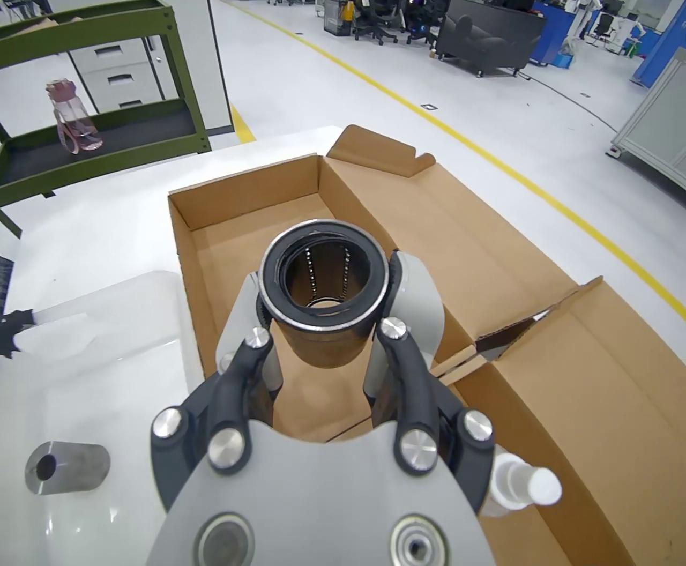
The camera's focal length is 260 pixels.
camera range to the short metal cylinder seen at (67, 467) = 6.8in
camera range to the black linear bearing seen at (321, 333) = 3.8in
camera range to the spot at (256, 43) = 121.0in
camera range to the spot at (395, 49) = 129.1in
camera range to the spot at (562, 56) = 144.6in
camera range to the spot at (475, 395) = 9.2in
